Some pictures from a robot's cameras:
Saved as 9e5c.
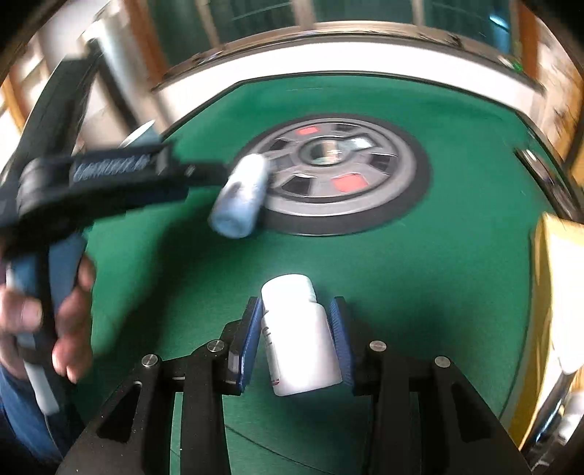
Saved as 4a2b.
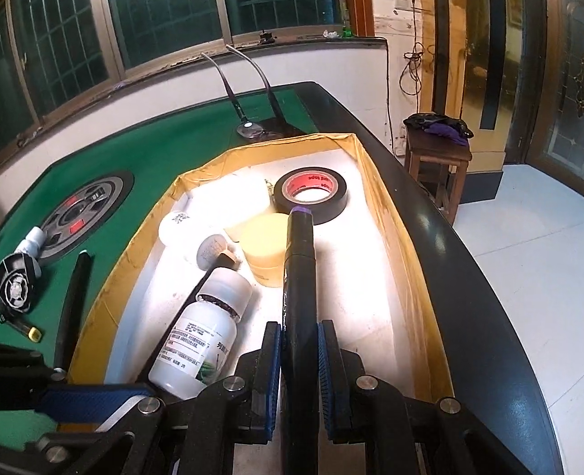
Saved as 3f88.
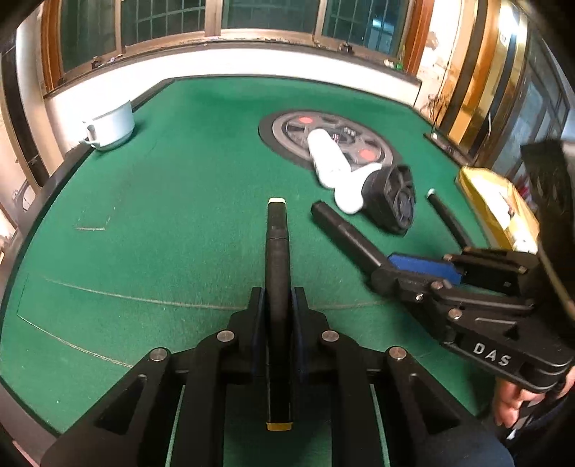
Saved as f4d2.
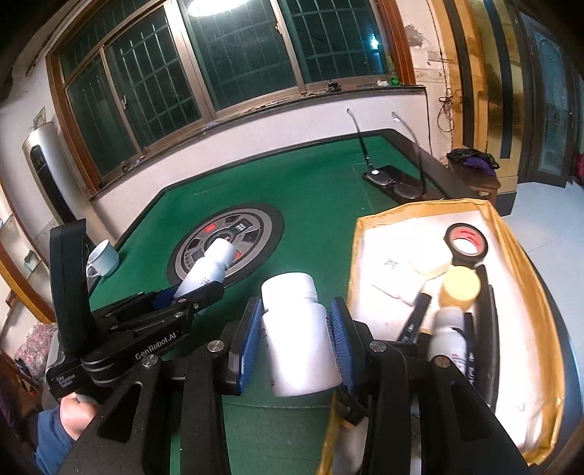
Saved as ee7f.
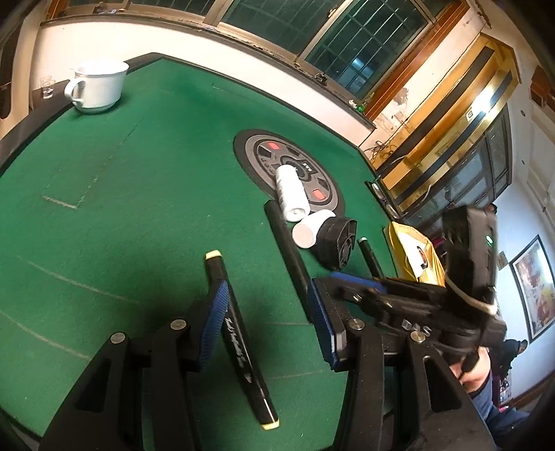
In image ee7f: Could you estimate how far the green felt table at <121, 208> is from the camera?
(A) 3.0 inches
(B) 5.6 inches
B
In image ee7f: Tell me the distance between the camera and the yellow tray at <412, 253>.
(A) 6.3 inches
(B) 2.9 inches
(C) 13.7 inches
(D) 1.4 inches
C
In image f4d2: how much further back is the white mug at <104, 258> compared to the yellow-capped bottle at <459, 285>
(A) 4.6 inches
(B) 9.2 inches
B
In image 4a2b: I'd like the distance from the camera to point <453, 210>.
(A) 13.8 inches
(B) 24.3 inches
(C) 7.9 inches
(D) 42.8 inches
D
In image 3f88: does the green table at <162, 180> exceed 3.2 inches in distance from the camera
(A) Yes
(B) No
A
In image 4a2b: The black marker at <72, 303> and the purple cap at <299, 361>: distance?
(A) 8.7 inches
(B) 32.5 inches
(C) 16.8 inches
A
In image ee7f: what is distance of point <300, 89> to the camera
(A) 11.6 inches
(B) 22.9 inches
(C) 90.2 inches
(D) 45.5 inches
D
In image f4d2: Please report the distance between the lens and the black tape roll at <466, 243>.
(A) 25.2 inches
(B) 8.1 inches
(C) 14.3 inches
B
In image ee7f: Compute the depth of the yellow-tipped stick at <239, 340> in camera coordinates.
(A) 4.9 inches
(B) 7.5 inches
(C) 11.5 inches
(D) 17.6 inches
A
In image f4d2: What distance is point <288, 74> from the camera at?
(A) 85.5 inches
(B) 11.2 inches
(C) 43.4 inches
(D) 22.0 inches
C
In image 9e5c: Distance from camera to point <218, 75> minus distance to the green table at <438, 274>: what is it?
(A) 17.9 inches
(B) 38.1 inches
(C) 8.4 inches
B
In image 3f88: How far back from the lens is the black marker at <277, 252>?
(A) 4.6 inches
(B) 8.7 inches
A
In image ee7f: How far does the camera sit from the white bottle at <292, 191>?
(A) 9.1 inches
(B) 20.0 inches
A
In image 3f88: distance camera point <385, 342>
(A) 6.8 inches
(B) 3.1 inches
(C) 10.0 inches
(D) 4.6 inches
D
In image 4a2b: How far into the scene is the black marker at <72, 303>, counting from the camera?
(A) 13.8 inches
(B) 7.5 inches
B
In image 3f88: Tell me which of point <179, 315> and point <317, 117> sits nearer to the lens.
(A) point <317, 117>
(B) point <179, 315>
B
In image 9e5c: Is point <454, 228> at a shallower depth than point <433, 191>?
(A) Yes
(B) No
A
